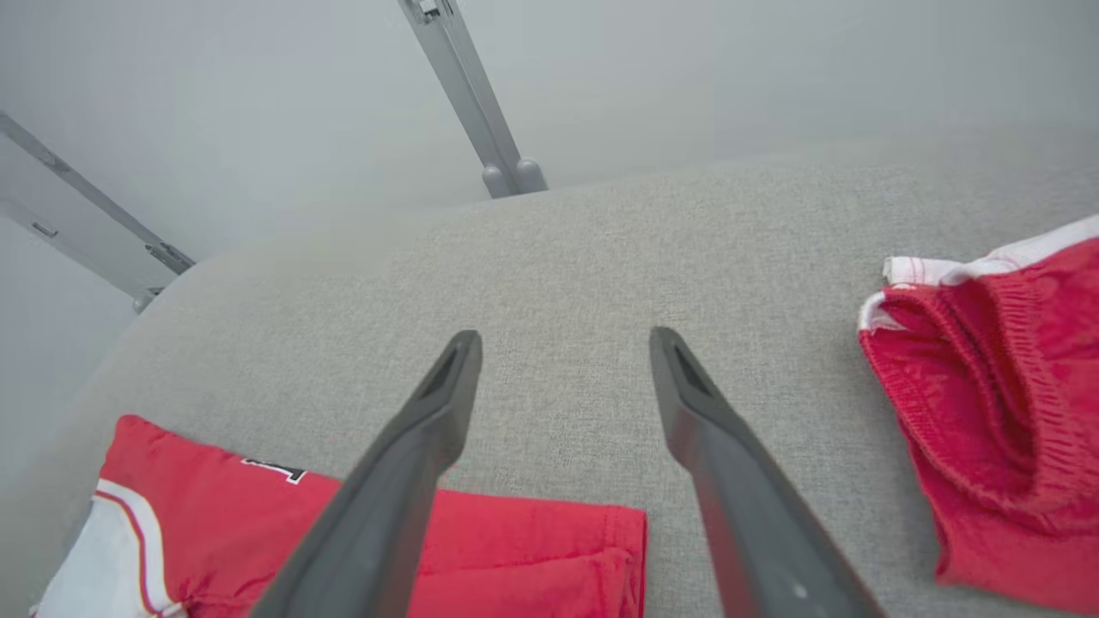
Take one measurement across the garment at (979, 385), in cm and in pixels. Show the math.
True span ≈ 12.6 cm
Edges: (979, 259), (979, 586)
Span in the image = 586 - 259 = 327 px
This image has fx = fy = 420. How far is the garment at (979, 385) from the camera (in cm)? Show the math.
Distance from the camera = focal length × true span / span in the image = 420 × 12.6 / 327 = 16.2 cm
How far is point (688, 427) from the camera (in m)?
0.08
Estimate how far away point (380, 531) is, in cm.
6.1
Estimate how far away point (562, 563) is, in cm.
19.0
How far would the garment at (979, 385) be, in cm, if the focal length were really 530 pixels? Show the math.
Distance from the camera = focal length × true span / span in the image = 530 × 12.6 / 327 = 20.4 cm
